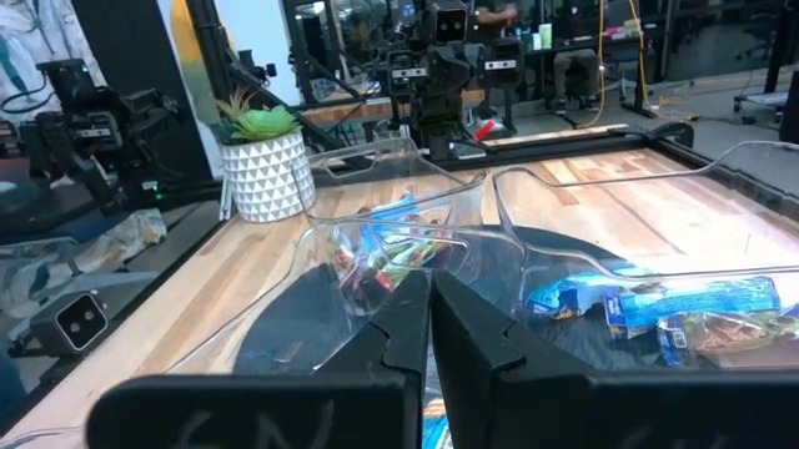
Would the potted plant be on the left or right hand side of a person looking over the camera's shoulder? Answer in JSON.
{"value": "left"}

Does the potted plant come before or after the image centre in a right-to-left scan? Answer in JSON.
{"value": "after"}

